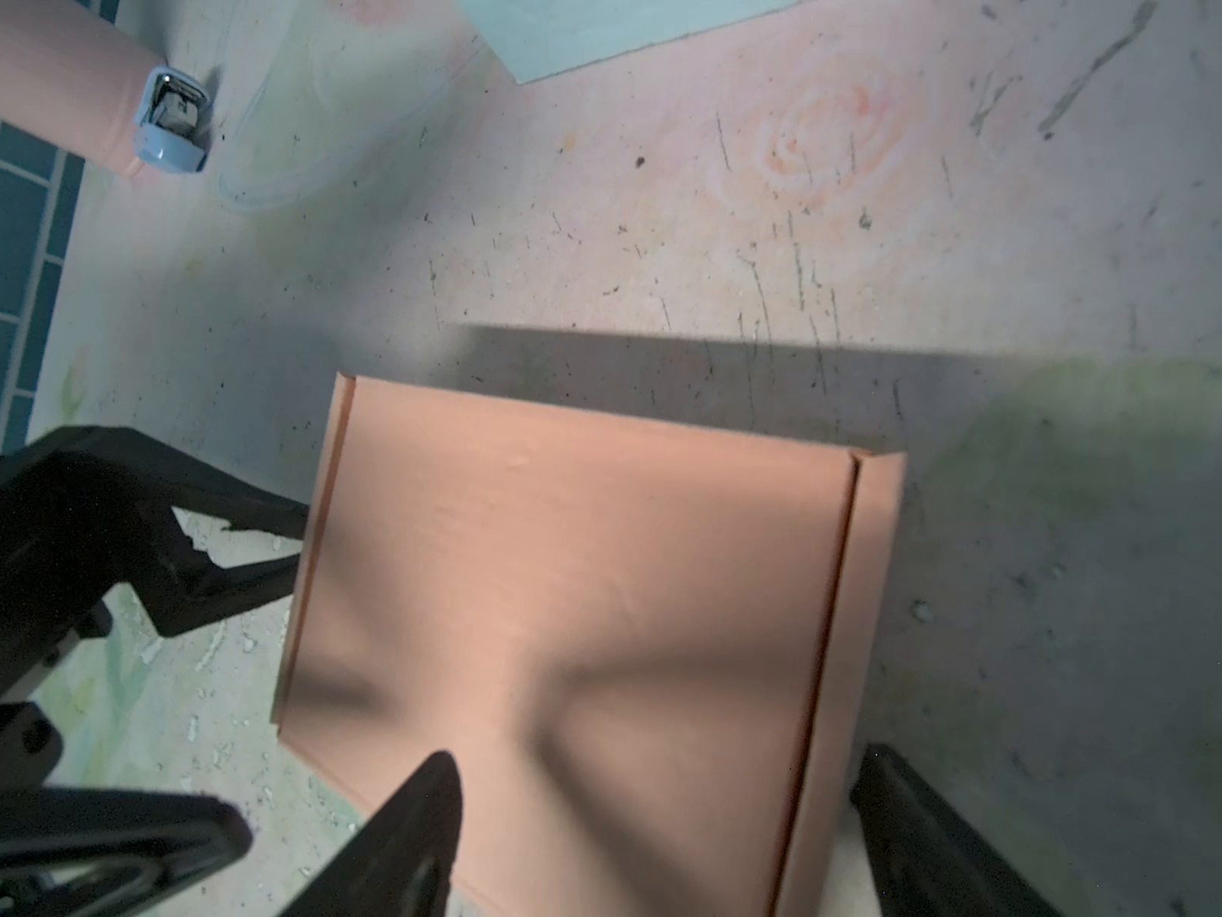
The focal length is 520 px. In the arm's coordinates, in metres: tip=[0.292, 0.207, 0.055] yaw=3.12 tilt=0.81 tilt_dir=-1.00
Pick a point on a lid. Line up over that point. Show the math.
Lid: at (580, 556)
Spot straight below the gripper: (650, 773)
Error right in the image ≈ -0.015 m
Error up in the image ≈ 0.037 m
Image right, in the arm's axes = (cos(yaw), sin(yaw)) = (cos(3.12), sin(3.12)) = (-1.000, 0.022)
Image up, in the arm's axes = (-sin(yaw), cos(yaw)) = (-0.022, -1.000)
Move = error right * image right + error up * image up = -0.015 * (-1.000, 0.022) + 0.037 * (-0.022, -1.000) = (0.014, -0.037) m
Goal = tip + move = (0.292, 0.207) + (0.014, -0.037) = (0.306, 0.170) m
Distance to move = sqrt(0.014^2 + (-0.037)^2) = 0.040 m
Already lined up (within 0.02 m)? 0.040 >= 0.02, so no
